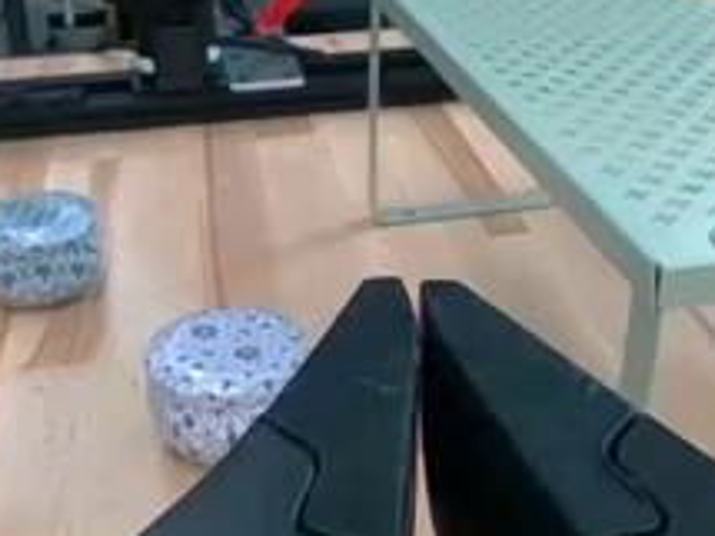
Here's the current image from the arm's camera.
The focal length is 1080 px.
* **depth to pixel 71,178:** 65.8 cm.
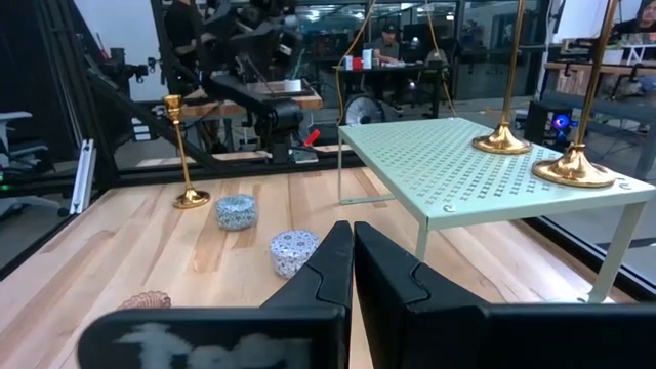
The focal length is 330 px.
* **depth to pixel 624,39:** 293.9 cm.
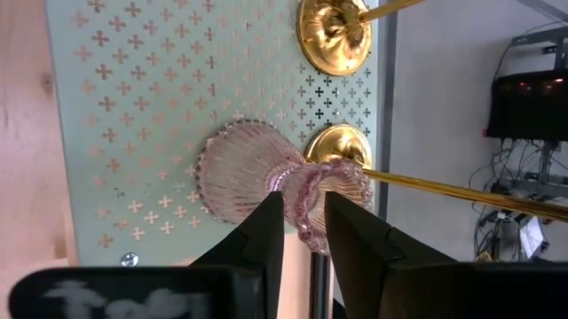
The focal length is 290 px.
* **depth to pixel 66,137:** 14.3 cm.
